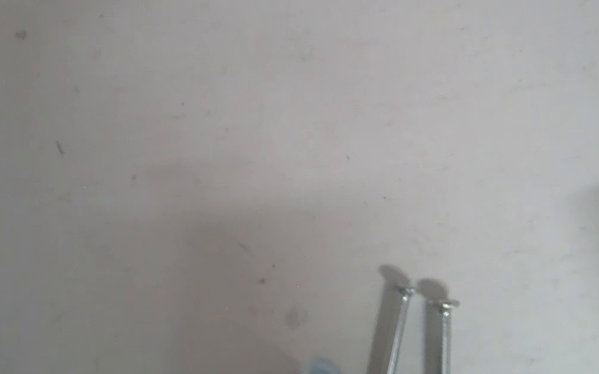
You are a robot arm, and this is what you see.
The range from the camera to the surface at (446,308) is 101 mm.
The range from the camera to the surface at (444,367) is 100 mm.
The range from the camera to the surface at (505,212) is 107 mm.
The range from the camera to the surface at (550,77) is 113 mm.
The range from the camera to the surface at (560,87) is 112 mm.
